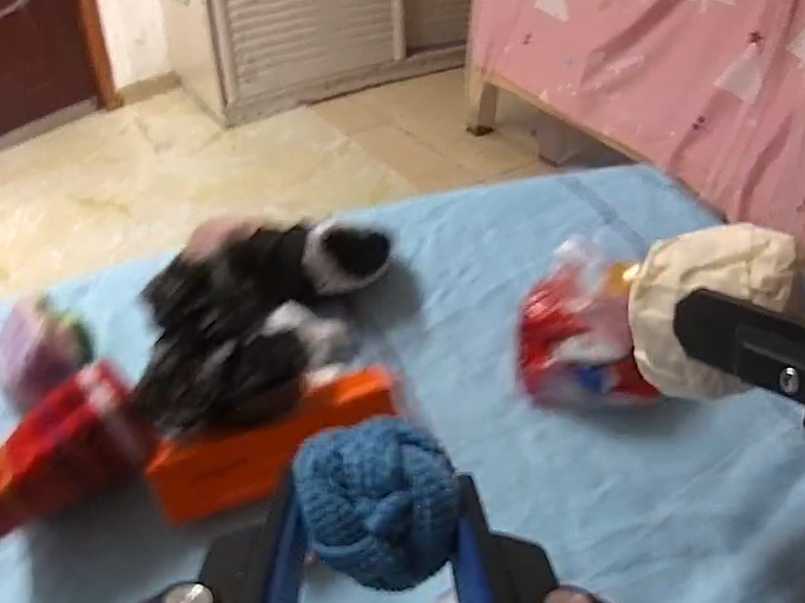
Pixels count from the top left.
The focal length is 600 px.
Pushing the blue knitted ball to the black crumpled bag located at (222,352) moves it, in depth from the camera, farther
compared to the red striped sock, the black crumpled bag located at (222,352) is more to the right in this shot.
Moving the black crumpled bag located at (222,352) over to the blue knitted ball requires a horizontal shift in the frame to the right.
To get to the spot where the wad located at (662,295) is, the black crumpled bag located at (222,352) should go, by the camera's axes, 0.125 m to the right, 0.015 m up and 0.041 m back.
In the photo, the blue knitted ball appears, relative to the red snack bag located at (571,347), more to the left.
